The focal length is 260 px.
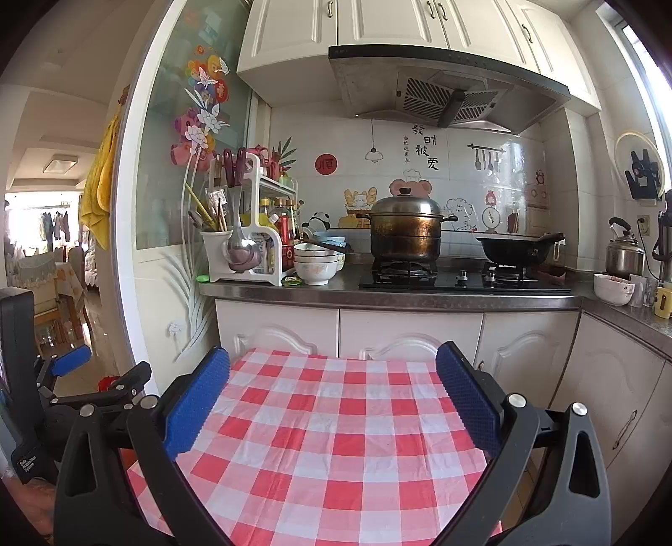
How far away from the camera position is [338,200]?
1153mm

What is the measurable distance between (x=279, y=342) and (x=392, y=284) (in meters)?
0.37

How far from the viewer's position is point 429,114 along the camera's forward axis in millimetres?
920

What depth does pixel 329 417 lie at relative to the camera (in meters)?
0.46

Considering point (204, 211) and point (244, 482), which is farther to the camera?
point (204, 211)

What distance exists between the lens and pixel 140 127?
16.97 inches

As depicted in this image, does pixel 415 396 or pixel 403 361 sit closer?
pixel 415 396

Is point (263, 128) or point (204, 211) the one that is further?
point (263, 128)

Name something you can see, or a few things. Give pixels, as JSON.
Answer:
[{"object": "white bowl", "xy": [613, 288]}]

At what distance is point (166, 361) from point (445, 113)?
4.399 feet

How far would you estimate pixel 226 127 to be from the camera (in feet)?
2.74

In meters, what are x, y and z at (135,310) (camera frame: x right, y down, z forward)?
(-0.487, 0.090, 0.493)

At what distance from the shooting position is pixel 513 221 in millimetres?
1011

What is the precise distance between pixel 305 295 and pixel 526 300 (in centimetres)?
62.5

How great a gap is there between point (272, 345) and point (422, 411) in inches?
18.70

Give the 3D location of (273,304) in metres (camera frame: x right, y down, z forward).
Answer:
(-0.169, 0.088, 0.724)

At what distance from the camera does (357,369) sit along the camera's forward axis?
0.64 metres

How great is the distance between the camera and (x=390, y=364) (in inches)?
26.04
